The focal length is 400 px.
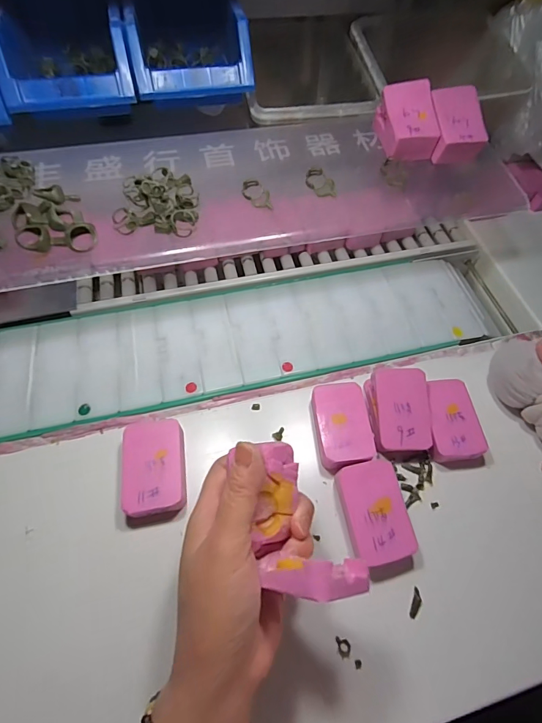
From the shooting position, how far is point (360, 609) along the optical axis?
1.014 feet

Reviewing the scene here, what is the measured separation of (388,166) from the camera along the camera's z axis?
1.311ft

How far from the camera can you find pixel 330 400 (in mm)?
365

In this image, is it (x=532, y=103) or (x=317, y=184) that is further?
(x=532, y=103)

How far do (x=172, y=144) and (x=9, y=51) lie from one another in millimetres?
173

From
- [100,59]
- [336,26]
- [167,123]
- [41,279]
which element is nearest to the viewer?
[41,279]

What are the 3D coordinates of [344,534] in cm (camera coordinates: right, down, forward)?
(6.1, 13.8, 33.4)

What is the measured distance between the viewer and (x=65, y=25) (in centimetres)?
45.7

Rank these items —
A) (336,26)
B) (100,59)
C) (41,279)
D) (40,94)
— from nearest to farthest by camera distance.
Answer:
(41,279) → (40,94) → (100,59) → (336,26)

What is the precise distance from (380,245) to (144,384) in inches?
12.82

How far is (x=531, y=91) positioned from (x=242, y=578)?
0.615m

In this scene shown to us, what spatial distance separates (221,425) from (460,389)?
0.229 meters

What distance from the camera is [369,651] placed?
0.980 ft

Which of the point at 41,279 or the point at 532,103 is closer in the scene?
the point at 41,279

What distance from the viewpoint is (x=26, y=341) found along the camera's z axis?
405 millimetres

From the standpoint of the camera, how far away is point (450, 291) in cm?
44.6

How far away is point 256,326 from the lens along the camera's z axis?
0.417 metres

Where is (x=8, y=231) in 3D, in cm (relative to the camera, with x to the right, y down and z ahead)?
(-22.8, -11.5, 34.4)

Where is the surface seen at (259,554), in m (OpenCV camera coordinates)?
(-0.007, 0.122, 0.267)

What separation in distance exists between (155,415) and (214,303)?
5.19 inches

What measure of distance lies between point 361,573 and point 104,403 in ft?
0.862

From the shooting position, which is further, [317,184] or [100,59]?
[100,59]

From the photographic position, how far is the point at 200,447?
1.215ft
